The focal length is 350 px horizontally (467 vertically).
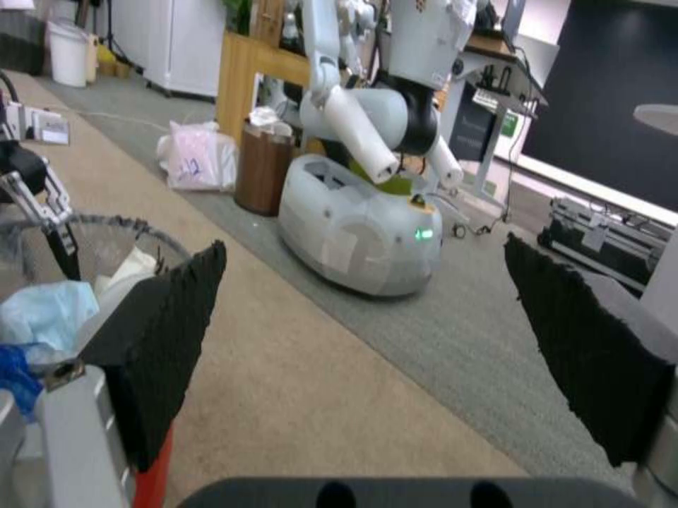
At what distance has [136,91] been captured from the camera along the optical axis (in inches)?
106.95

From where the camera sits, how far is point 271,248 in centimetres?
119.8

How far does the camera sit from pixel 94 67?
2417 mm

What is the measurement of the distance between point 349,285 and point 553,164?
477.4 centimetres

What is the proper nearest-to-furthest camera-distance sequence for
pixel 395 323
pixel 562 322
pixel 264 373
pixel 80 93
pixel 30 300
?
pixel 562 322
pixel 30 300
pixel 264 373
pixel 395 323
pixel 80 93

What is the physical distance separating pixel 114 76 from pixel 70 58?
79.5 cm

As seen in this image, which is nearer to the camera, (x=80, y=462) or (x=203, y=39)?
(x=80, y=462)

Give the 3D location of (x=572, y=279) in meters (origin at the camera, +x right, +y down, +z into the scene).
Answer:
(0.064, 0.005, 0.093)

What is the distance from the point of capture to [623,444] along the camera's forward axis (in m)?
0.079

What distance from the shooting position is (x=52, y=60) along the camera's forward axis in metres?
2.175

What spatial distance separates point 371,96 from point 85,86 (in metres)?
2.270

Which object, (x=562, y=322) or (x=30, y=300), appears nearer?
(x=562, y=322)

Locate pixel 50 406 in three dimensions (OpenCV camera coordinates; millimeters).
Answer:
(-55, 22, 65)

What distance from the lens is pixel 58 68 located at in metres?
2.181

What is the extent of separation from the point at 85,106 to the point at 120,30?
65.87 inches

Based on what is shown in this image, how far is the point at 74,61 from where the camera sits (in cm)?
219.6

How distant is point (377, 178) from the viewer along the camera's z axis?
3.151 ft

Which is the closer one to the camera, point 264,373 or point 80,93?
point 264,373

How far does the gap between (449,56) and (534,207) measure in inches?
108.26

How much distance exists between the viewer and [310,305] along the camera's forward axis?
0.978 meters

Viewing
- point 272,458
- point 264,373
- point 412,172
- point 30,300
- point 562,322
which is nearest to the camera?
point 562,322

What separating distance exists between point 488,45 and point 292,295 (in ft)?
4.752

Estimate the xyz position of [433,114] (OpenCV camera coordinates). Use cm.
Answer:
(31.7, -35.6, 115.5)
